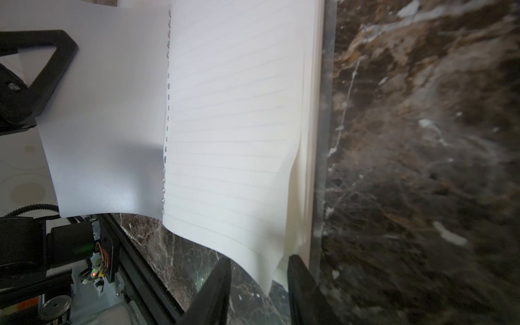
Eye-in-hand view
Question: In standard image coordinates, is the x value of the notebook at (177, 121) less than half the image width?
Answer: yes

Question: Was the camera aimed too far left to have the notebook at (177, 121) centred?
Answer: no

